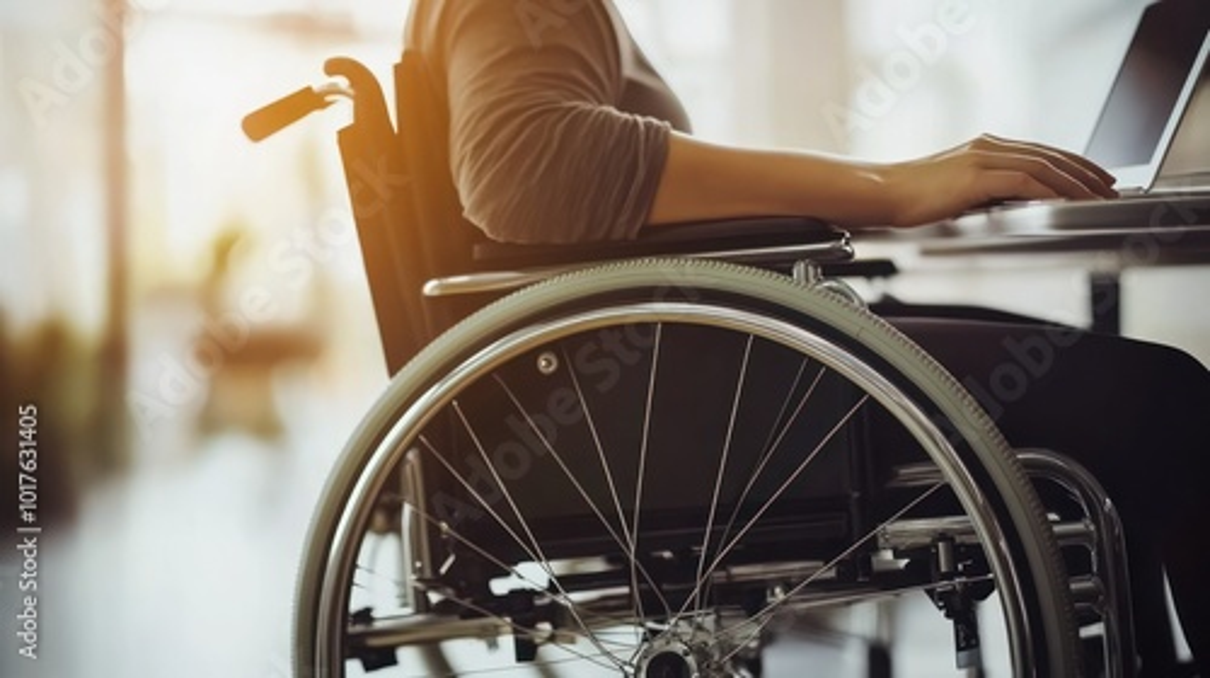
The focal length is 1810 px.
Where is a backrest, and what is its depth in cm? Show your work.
Position in the image: (402, 204)
Opposite edges: (405, 52), (419, 349)
Span in pixels = √((419 - 405)² + (349 - 52)²) = 297 px
True span ≈ 24.3 cm
Distance = focal length × true span / span in pixels = 1810 × 24.3 / 297 = 148.1 cm
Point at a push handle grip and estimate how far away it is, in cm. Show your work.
Position in the image: (284, 112)
Opposite edges: (245, 131), (323, 95)
Span in pixels = √((323 - 245)² + (131 - 95)²) = 86 px
True span ≈ 7.3 cm
Distance = focal length × true span / span in pixels = 1810 × 7.3 / 86 = 153.6 cm
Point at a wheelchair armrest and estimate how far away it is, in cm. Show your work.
Position in the image: (686, 243)
Opposite edges: (473, 257), (845, 238)
Span in pixels = √((845 - 473)² + (257 - 238)²) = 372 px
True span ≈ 29.3 cm
Distance = focal length × true span / span in pixels = 1810 × 29.3 / 372 = 142.6 cm
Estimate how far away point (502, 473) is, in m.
1.46
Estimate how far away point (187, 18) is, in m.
1.63
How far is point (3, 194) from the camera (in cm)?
164.5
